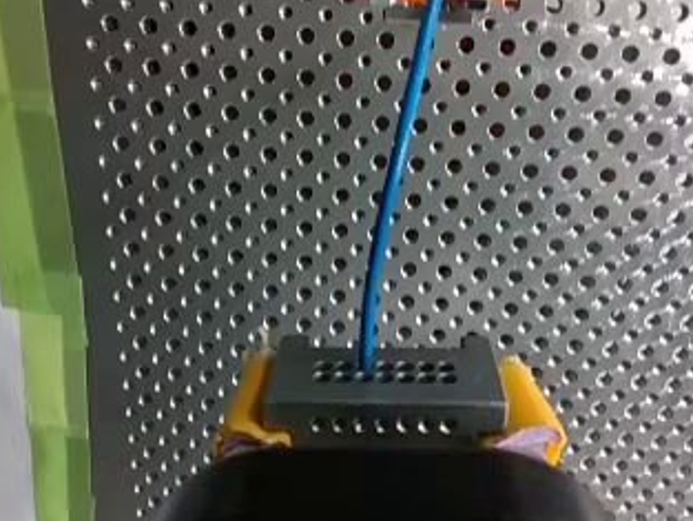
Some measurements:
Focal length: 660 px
**How far away from the viewer does point (105, 300) sit? No need to be exact.**
Point (105, 300) is at a depth of 0.41 m.

**Could you work out the distance between the perforated counter at (625, 218) and point (105, 300)? No need to be exact.**
Taking depth into account, the perforated counter at (625, 218) and point (105, 300) are 0.30 m apart.

**If you stretched a string from point (207, 273) straight to point (138, 256), how long would it be? No need to be exact.**
The straight-line distance between point (207, 273) and point (138, 256) is 0.04 m.

**closer one? point (107, 344) / the perforated counter at (625, 218)**
Comparing point (107, 344) and the perforated counter at (625, 218), the smaller distance from the camera belongs to the perforated counter at (625, 218).

**So how far away from us is point (563, 284) in this picture? No need to be exact.**
The camera is separated from point (563, 284) by 0.37 m.

**Find the distance between point (207, 273) and the camera. No need to be exact.**
The distance from the camera to point (207, 273) is 0.39 m.

